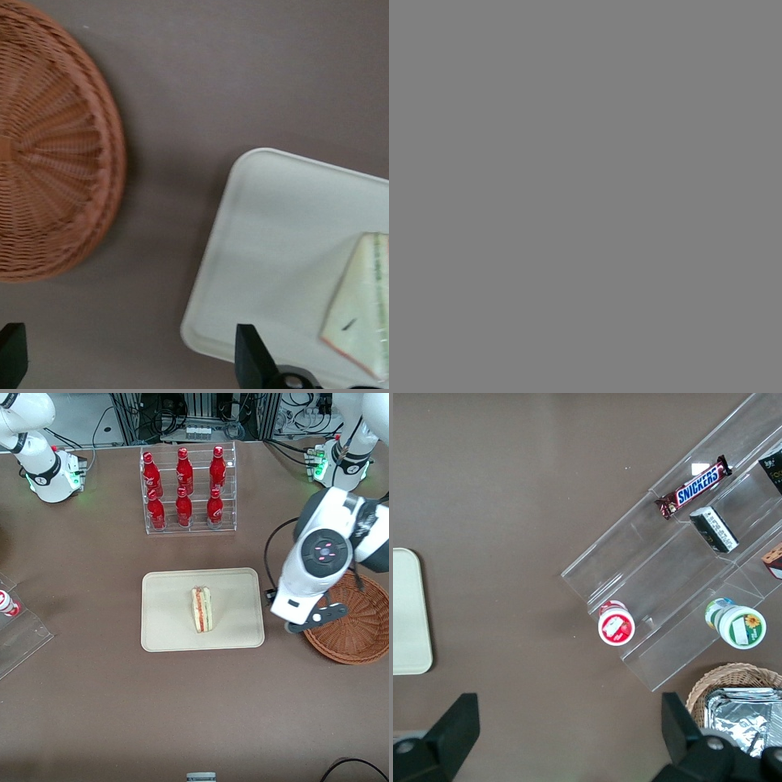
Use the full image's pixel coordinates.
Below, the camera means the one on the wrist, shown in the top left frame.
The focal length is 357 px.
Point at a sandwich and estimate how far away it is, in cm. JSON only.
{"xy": [378, 302], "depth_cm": 38.7}
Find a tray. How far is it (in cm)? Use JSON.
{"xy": [277, 238], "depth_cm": 39.8}
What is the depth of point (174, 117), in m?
0.374
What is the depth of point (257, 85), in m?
0.354
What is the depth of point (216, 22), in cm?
34.2
